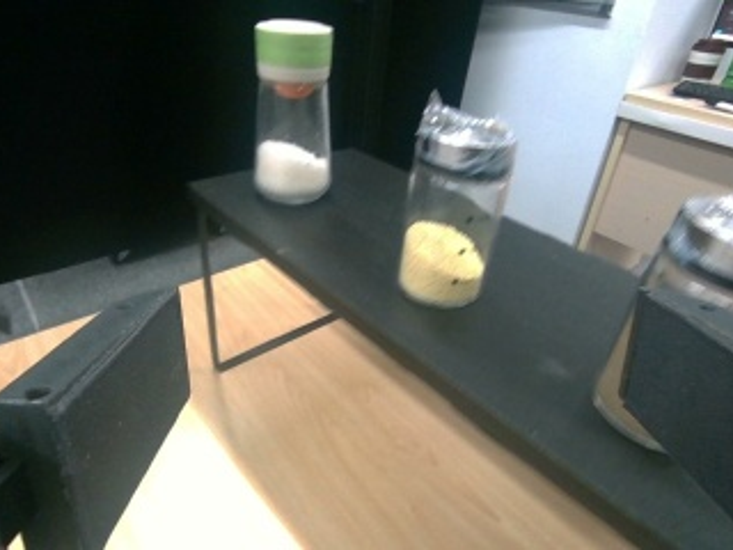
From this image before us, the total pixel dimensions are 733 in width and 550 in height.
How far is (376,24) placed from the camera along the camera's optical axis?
1.414 m

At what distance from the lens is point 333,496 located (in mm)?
464

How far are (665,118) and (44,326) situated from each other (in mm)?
1946

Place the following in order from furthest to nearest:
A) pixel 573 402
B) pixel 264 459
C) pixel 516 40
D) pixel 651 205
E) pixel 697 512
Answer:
pixel 516 40, pixel 651 205, pixel 264 459, pixel 573 402, pixel 697 512

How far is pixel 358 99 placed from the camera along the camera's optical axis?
5.024 feet

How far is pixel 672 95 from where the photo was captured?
1.561 metres

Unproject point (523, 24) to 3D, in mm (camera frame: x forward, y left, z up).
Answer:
(1749, -549, 879)

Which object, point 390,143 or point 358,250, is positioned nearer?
point 358,250

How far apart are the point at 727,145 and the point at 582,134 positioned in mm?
456

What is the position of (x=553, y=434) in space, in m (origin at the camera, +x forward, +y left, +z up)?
(0.226, -0.084, -0.072)

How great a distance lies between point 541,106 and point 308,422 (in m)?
1.602

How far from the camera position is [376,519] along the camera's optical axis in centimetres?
44.7

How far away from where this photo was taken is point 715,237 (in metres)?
0.190

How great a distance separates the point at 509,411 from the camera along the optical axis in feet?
0.775

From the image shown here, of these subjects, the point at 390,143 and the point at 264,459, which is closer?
the point at 264,459

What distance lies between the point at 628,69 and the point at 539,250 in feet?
4.795

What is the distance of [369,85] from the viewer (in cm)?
149.9
